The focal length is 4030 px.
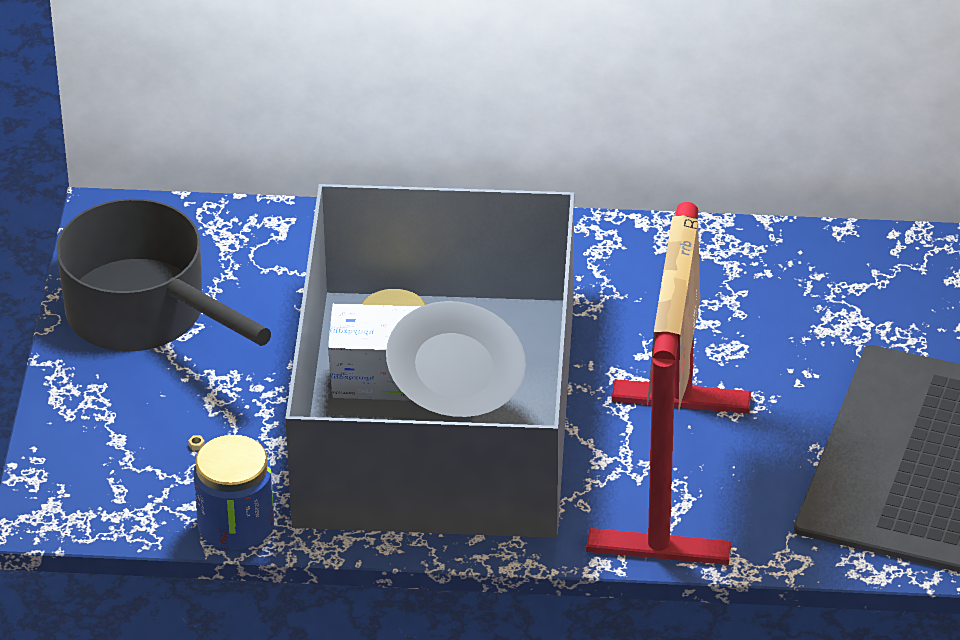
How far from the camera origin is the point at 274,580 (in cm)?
451.6

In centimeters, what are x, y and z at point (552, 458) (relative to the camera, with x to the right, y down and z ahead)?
(8.0, 15.3, 444.4)

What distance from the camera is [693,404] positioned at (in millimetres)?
4673

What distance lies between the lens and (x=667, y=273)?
439.7cm

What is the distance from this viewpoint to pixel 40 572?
5489 mm

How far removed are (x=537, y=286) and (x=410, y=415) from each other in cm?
25.0

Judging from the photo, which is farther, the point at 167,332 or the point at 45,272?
the point at 45,272

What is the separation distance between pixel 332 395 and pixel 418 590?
0.818 metres

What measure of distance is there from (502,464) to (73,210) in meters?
0.783

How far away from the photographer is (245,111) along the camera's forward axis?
4957 mm

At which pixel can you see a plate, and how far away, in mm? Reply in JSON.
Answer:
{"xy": [455, 358], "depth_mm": 4597}

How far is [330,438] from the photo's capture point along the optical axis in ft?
14.581

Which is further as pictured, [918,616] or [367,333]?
[918,616]

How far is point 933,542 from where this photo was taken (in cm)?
449.8

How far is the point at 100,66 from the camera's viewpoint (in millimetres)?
4926

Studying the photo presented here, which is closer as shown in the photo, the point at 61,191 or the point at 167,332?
the point at 167,332

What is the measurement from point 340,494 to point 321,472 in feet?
0.128

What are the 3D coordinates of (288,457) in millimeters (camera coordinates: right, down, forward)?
(-212, 153, 4468)
